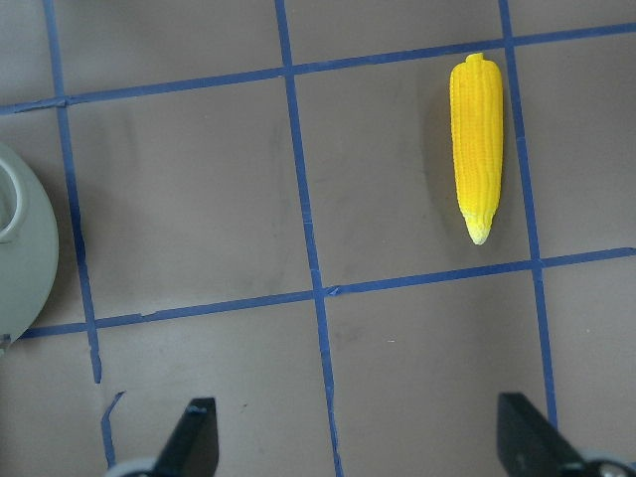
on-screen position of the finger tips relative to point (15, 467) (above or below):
above
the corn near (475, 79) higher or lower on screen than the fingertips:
higher
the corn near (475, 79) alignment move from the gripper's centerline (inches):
right 5, up 7
